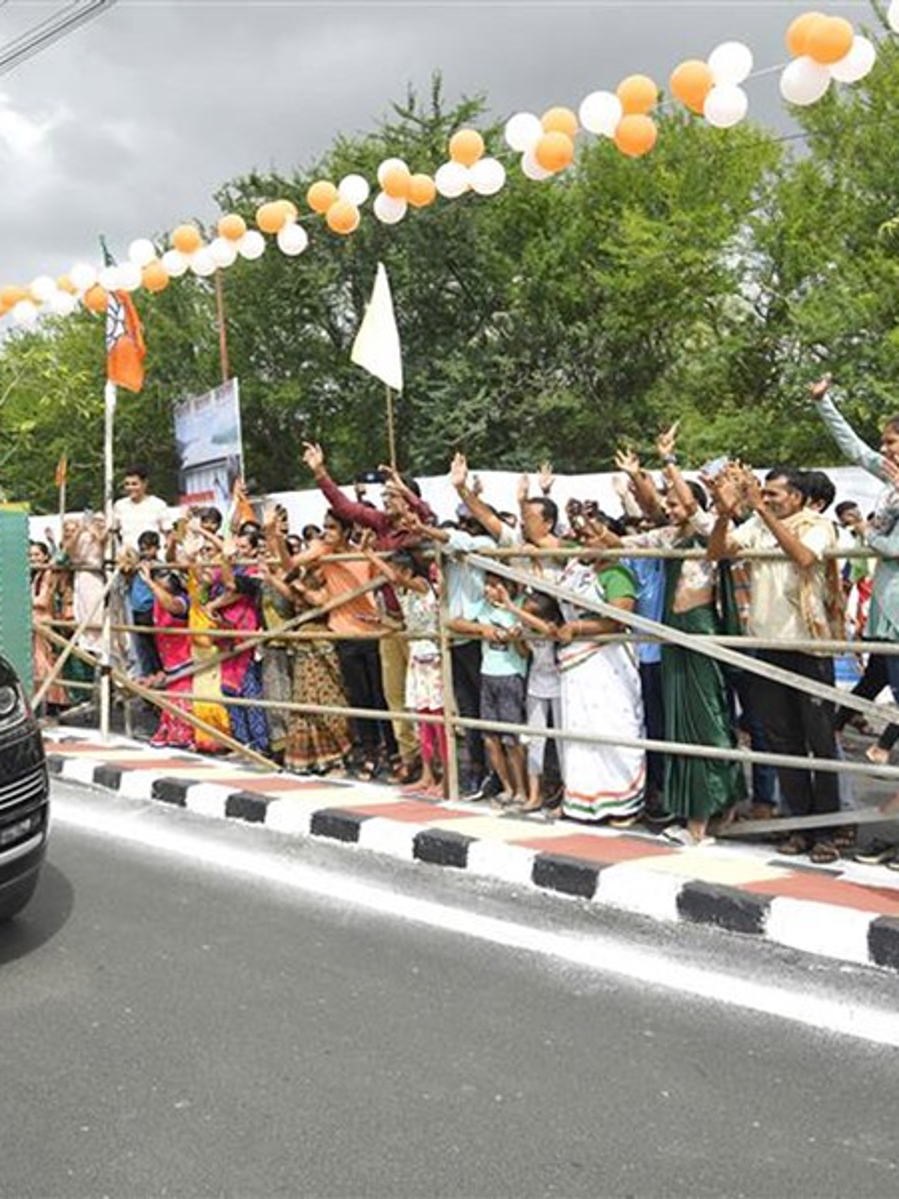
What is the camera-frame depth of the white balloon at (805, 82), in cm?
644.1
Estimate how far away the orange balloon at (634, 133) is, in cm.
748.8
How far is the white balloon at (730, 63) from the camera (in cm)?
673.4
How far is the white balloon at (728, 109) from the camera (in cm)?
687.5
